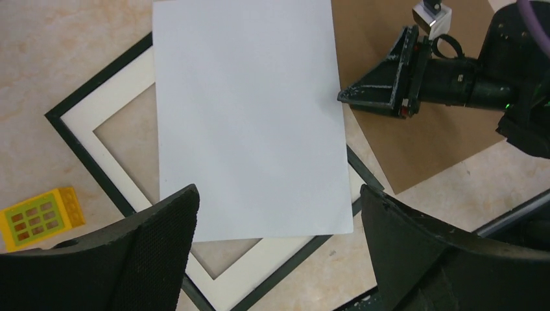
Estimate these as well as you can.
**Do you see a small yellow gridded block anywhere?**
Yes.

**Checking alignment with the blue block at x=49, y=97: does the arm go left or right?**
No blue block visible.

